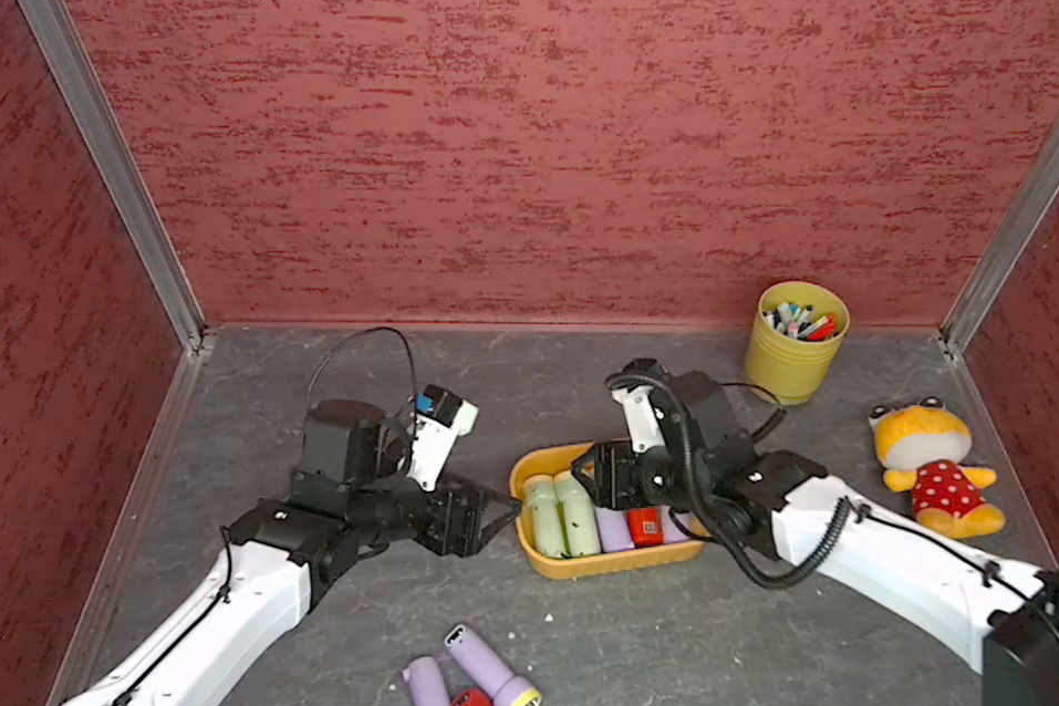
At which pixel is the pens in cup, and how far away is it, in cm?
(800, 323), 110.2 cm
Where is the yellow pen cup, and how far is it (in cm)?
(795, 344), 103.6 cm
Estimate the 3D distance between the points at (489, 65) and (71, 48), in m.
0.47
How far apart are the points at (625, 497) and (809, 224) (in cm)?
55.6
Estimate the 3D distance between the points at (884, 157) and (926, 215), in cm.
12.9
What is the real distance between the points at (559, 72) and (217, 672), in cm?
74.2
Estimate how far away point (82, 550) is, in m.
0.99
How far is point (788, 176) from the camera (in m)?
1.05
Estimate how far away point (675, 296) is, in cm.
122.2
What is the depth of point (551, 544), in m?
0.96
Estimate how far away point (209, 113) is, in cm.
98.5
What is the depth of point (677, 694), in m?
0.88
